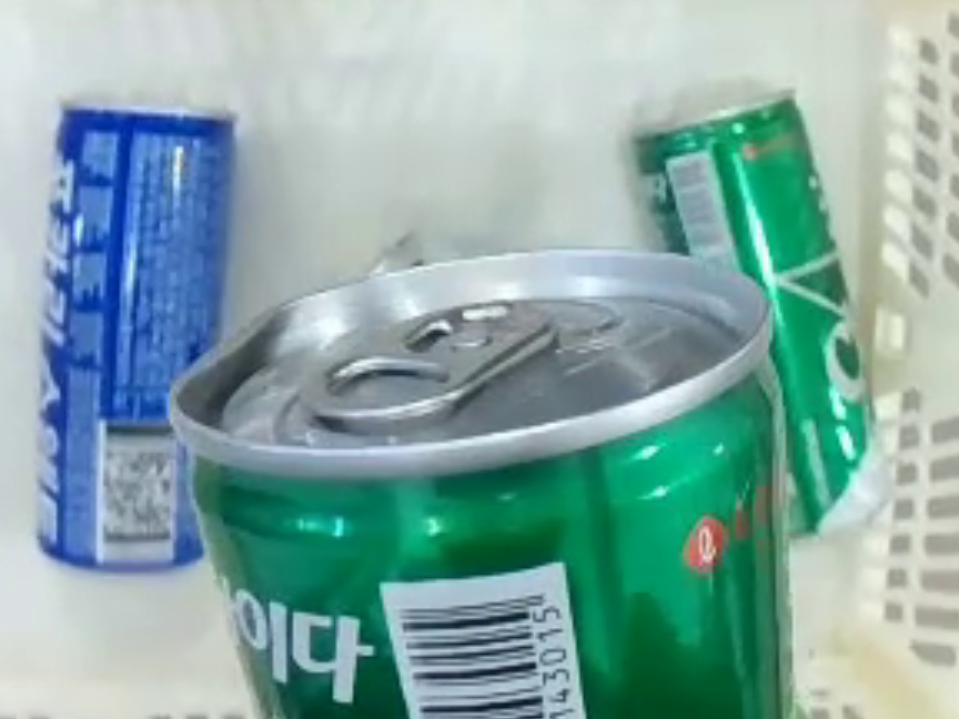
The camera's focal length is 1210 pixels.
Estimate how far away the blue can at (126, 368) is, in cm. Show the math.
Real size ≈ 13.0 cm
Endpoints: (111, 570), (146, 112)
Size in pixels = √((146 - 111)² + (570 - 112)²) = 459 px
Depth = focal length × real size / size in pixels = 1210 × 13.0 / 459 = 34.3 cm
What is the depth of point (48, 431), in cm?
33.4
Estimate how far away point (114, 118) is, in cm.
31.4
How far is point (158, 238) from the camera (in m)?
0.32
